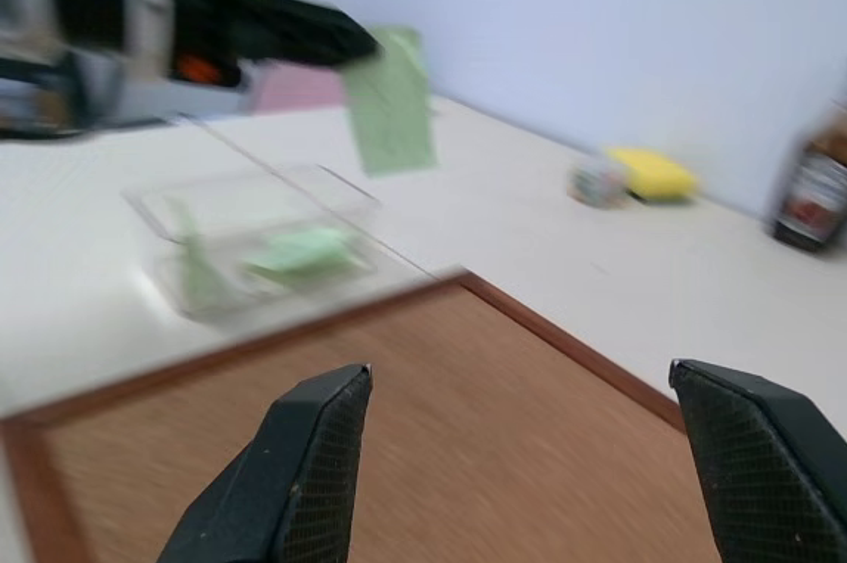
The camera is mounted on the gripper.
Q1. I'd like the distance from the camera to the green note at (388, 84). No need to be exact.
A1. 31 centimeters

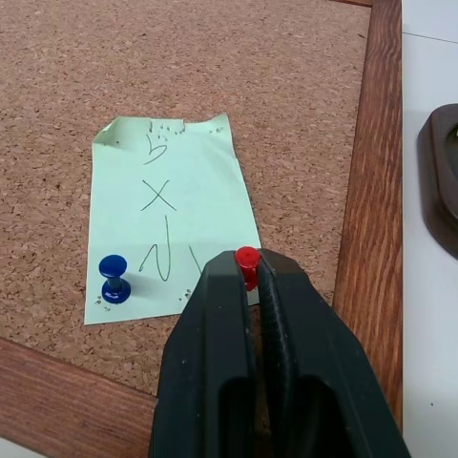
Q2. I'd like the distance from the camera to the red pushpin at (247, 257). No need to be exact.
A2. 10 centimeters

